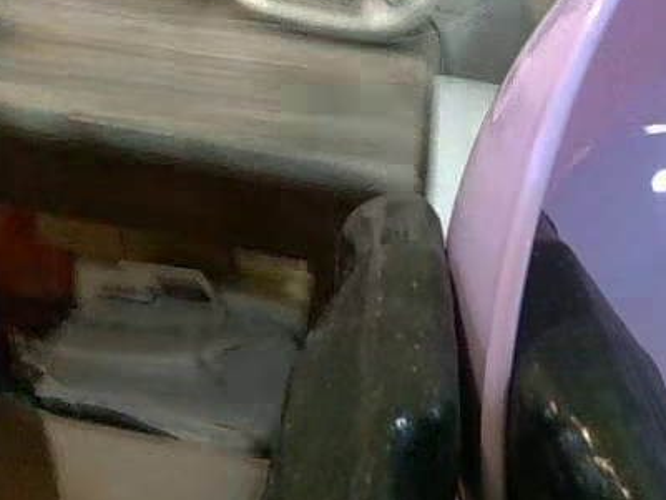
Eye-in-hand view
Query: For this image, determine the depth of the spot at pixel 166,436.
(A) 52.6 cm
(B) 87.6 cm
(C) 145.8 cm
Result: B
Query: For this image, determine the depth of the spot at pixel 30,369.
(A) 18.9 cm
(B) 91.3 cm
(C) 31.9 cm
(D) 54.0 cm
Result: B
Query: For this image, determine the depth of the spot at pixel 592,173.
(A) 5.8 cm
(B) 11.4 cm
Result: B
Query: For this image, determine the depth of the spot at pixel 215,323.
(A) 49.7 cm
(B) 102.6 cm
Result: B
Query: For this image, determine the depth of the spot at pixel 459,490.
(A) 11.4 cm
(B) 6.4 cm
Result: B
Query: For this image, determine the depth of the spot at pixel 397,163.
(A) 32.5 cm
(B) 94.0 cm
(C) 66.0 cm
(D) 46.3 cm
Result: D
